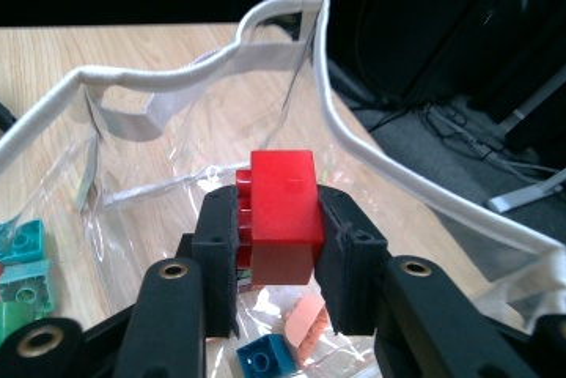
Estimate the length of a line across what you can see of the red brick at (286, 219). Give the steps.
Actual span ≈ 4.5 cm
Endpoints: (286, 150), (286, 284)
Span in pixels = 284 - 150 = 134 px
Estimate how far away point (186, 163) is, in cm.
37.8
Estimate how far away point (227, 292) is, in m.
0.074
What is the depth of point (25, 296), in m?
0.249
